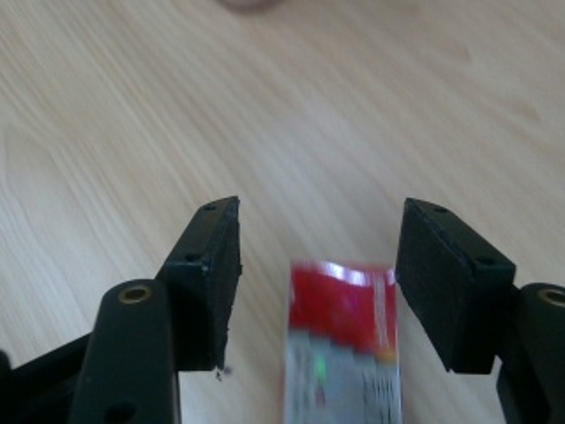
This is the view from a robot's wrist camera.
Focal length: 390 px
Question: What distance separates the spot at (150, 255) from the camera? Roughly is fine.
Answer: ~17 centimetres.

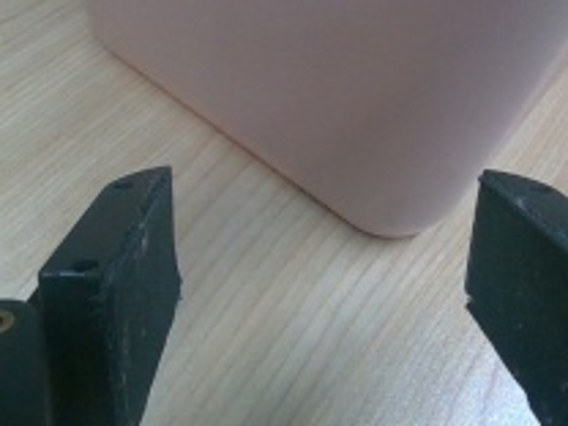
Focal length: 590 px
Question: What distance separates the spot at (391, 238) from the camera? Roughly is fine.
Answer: ~19 centimetres.

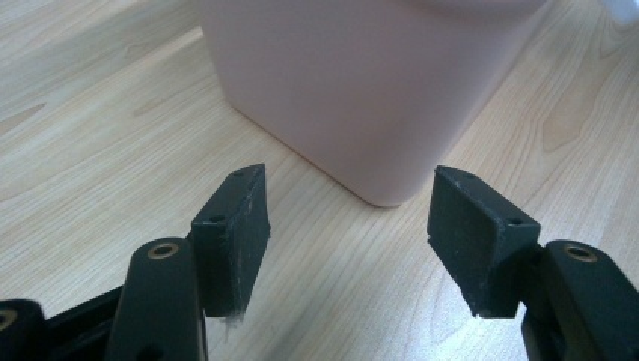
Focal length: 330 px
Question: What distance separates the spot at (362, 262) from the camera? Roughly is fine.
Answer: ~17 centimetres.

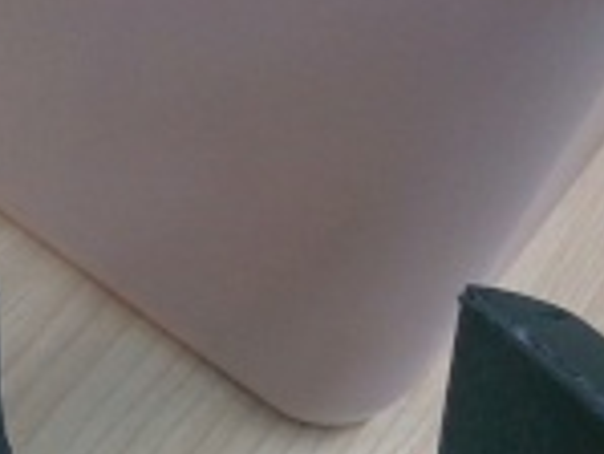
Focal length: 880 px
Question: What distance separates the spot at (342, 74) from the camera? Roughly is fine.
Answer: ~12 centimetres.

